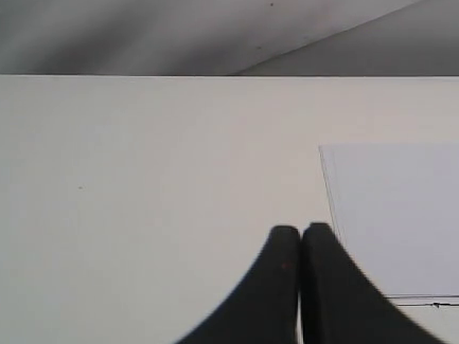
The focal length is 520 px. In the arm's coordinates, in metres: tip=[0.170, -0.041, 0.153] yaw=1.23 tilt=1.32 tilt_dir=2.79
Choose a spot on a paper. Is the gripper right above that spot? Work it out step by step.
Paper: pixel (438, 220)
Going straight down, the gripper lands: below the image
Error right in the image ≈ 0.130 m
Error up in the image ≈ 0.252 m
Image right, in the arm's axes = (cos(yaw), sin(yaw)) = (cos(1.23), sin(1.23)) = (0.334, 0.942)
Image up, in the arm's axes = (-sin(yaw), cos(yaw)) = (-0.942, 0.334)
Move = error right × image right + error up × image up = 0.130 × (0.334, 0.942) + 0.252 × (-0.942, 0.334) = (-0.194, 0.207) m
Goal = tip + move = (0.170, -0.041) + (-0.194, 0.207) = (-0.024, 0.166) m
Distance to move = √((-0.194)² + 0.207²) = 0.284 m
Lined up (within 0.02 m)? 0.284 ≥ 0.02, so no
